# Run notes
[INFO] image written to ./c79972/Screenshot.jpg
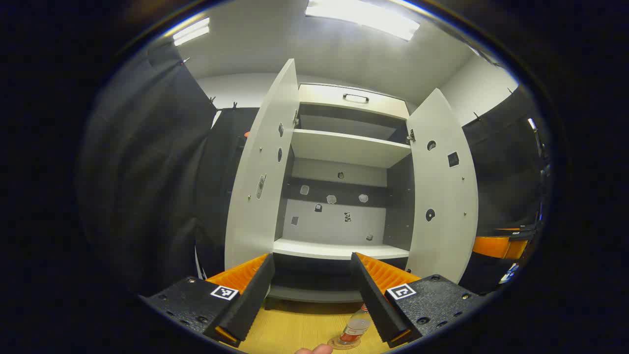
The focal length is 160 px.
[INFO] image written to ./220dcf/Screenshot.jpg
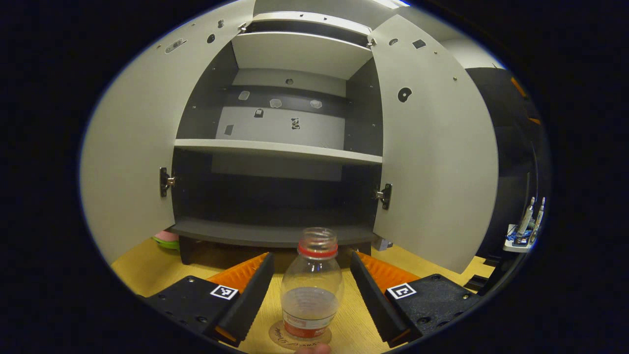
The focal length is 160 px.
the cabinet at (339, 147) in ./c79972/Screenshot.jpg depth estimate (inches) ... 24.8
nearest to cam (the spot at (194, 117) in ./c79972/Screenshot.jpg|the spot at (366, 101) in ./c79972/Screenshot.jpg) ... spot at (366, 101) in ./c79972/Screenshot.jpg
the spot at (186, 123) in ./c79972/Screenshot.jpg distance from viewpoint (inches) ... 25.6
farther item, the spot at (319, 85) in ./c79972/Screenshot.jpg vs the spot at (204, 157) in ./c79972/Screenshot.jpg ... spot at (204, 157) in ./c79972/Screenshot.jpg
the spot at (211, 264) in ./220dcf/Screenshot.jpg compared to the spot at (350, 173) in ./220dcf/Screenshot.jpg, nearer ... spot at (211, 264) in ./220dcf/Screenshot.jpg
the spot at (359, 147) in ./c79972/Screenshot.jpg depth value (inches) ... 23.7
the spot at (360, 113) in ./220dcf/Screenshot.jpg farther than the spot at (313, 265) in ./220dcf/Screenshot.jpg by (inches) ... 13.7
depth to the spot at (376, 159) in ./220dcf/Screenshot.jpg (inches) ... 13.0
